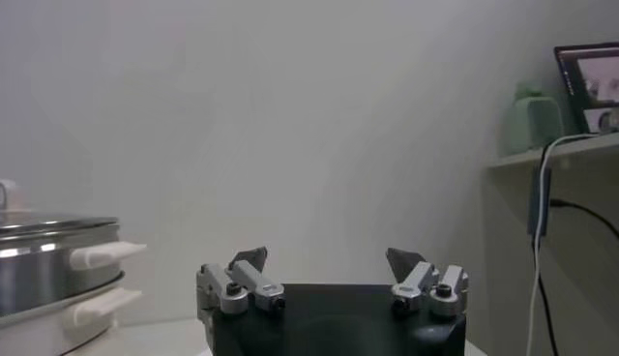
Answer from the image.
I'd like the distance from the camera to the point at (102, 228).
16 in
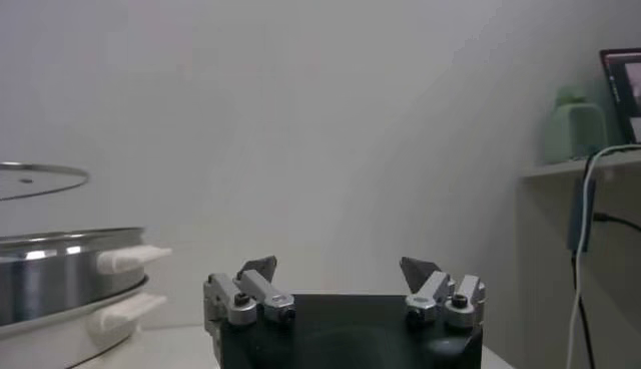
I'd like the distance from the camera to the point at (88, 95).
28 in
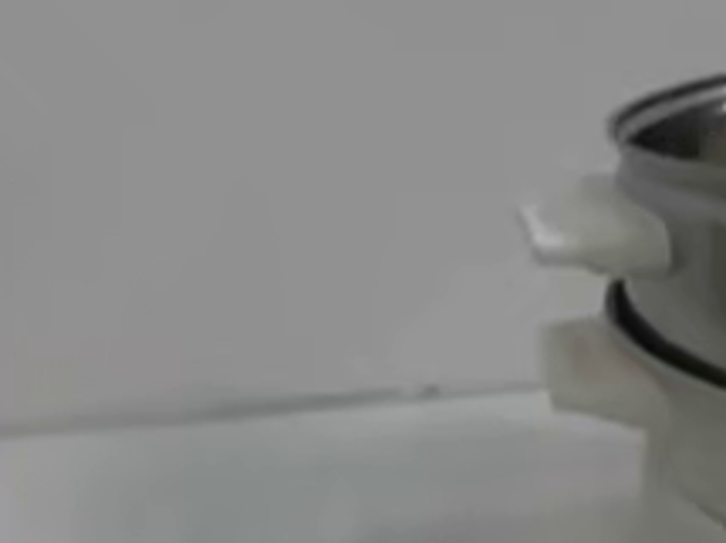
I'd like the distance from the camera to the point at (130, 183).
29 in
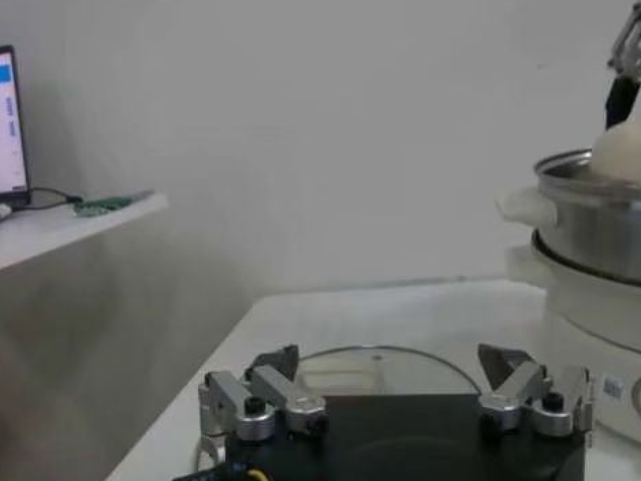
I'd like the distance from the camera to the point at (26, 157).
31 in
